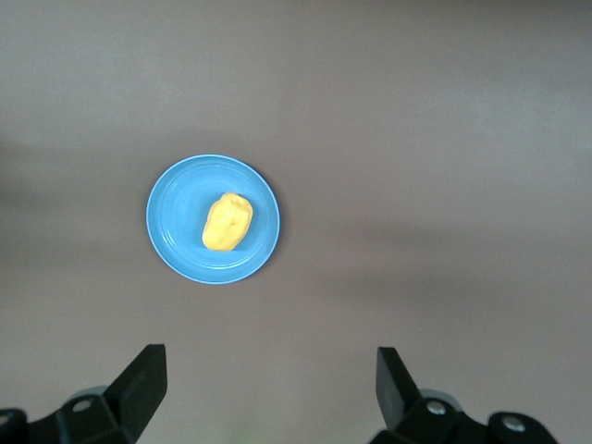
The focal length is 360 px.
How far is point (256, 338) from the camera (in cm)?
60.1
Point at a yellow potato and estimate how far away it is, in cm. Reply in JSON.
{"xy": [231, 213], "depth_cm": 50.2}
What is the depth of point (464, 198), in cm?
55.4
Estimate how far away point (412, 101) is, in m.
0.521
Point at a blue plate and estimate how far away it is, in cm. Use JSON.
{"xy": [183, 194], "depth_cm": 54.1}
